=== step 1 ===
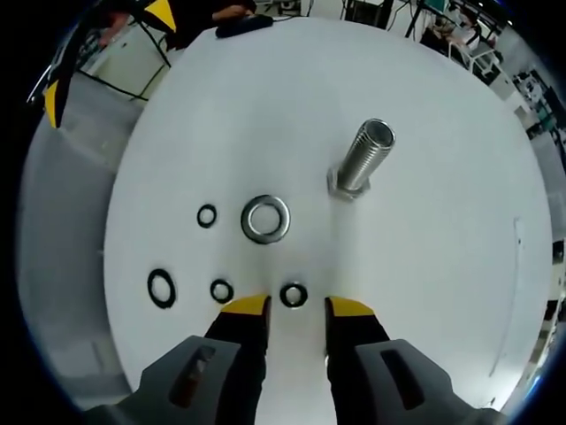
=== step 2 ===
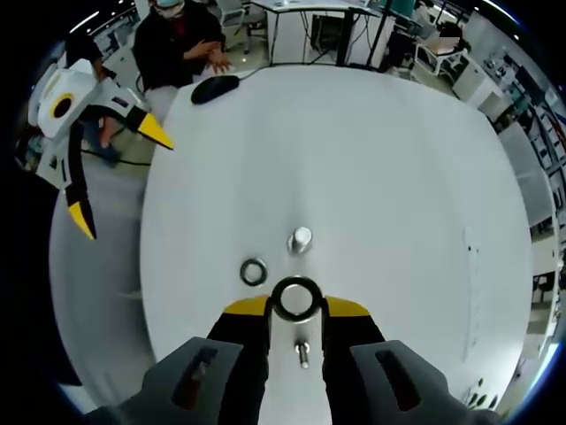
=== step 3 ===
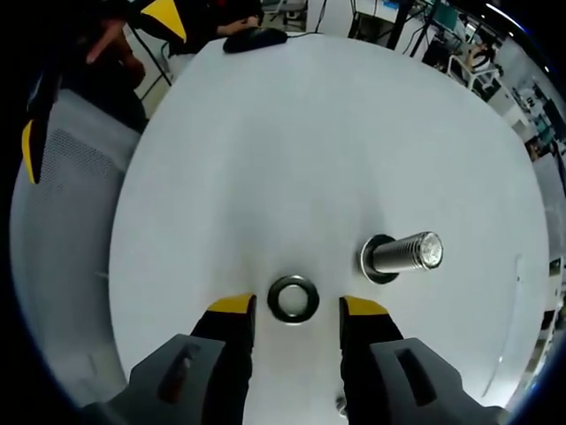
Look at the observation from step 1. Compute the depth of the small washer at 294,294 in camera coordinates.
The small washer at 294,294 sits about 12.5 centimeters away.

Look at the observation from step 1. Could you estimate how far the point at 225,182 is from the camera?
14.4 centimeters from the camera.

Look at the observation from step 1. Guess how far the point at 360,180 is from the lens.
11.4 centimeters, roughly.

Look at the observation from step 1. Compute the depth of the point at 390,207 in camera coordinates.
It's about 13.7 centimeters away.

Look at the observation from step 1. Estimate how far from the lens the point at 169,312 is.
It's 12.1 centimeters away.

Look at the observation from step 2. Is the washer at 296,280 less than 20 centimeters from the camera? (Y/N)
Y.

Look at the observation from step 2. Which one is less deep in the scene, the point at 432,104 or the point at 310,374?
The point at 310,374 is closer to the camera.

